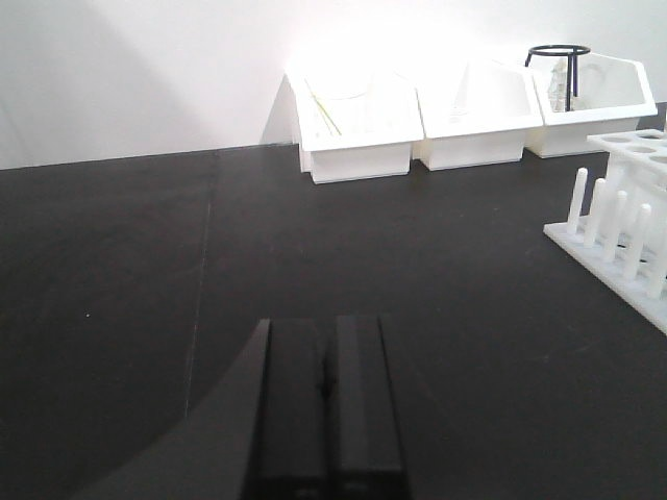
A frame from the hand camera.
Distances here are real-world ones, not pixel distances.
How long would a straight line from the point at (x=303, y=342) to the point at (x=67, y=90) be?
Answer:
roughly 31.7in
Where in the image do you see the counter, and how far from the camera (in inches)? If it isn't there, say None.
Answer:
(x=125, y=313), 17.4in
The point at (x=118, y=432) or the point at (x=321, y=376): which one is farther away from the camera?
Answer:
the point at (x=118, y=432)
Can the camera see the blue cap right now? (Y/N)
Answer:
N
